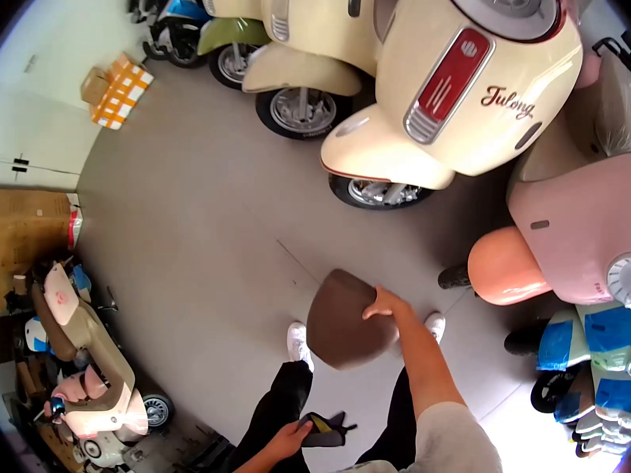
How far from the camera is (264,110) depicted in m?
0.889

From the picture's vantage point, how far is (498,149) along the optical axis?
1.292 feet

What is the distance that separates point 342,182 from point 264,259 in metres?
0.560

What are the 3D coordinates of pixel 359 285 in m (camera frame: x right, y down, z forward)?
(0.134, 0.149, 0.728)

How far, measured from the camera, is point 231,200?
118.2 centimetres

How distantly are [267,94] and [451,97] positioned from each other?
0.738 metres

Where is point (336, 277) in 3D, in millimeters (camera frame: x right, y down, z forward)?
(66, 129, 745)

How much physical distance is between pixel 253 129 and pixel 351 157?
784 millimetres

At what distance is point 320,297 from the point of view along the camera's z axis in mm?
772

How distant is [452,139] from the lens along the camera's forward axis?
429 mm

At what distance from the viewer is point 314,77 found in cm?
66.0

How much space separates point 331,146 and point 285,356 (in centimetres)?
103.9

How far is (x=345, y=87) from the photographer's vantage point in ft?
2.337

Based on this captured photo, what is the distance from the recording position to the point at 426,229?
3.108ft

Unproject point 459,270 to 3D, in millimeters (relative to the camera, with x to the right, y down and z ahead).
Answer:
(468, 109, 687)

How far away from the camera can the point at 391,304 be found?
60.6cm
